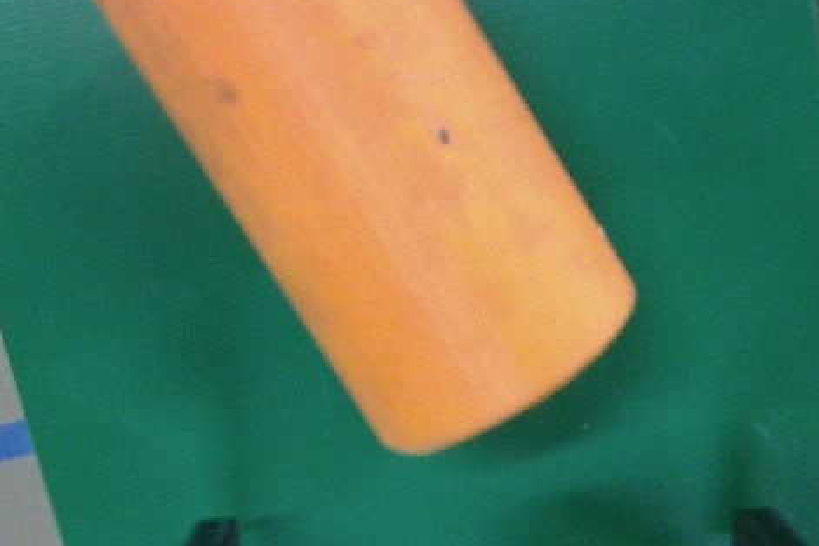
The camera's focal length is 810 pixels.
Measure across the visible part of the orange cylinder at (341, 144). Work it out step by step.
Real span ≈ 4.4 cm
Endpoints: (233, 213), (491, 49)
Apparent span = √((491 - 233)² + (213 - 49)²) = 306 px
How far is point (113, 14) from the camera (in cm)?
11.1
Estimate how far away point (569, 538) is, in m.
0.147
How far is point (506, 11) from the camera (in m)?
0.136
